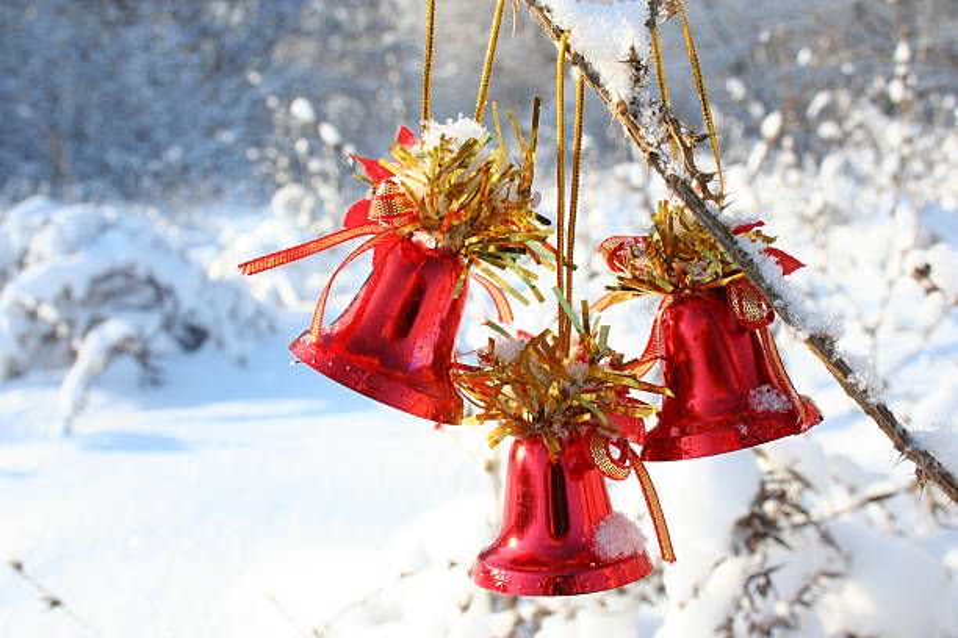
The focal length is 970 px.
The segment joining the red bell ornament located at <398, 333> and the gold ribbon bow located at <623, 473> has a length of 7.3 centimeters.
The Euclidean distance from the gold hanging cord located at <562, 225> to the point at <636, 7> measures 6.2 centimeters.
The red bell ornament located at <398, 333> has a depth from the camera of 27.5 centimeters.
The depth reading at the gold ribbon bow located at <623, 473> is 26.2 centimeters.
